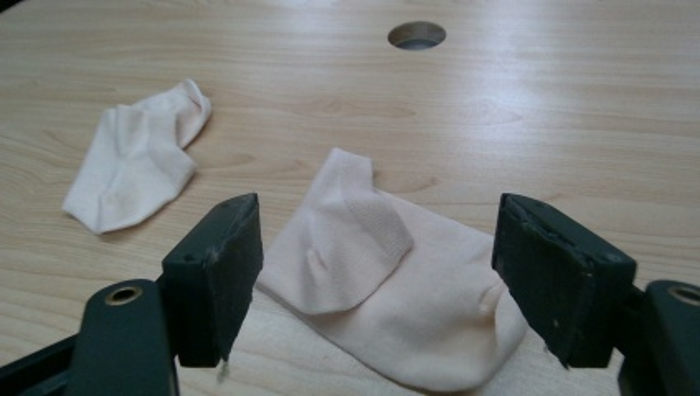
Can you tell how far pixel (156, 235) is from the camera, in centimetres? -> It's 20.4 cm away.
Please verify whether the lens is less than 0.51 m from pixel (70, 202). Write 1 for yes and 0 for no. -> 1
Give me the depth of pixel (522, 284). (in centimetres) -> I'd estimate 8.6 cm.
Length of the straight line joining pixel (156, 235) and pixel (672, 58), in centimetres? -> Approximately 35.6 cm.
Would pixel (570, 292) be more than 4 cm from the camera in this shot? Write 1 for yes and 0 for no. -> 1
